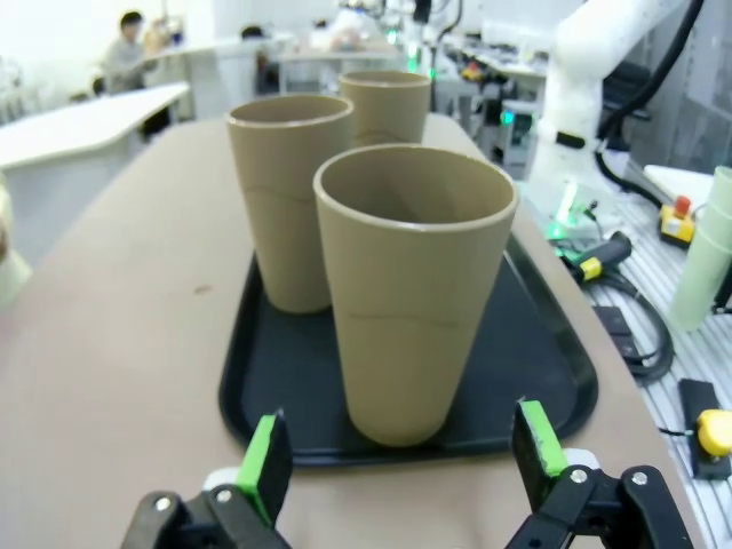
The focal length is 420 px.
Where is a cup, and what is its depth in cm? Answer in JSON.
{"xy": [400, 359], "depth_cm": 18.6}
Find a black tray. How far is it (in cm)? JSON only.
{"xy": [283, 365], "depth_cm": 29.4}
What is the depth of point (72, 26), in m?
3.21
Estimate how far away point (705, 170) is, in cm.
236.7
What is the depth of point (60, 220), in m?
1.11
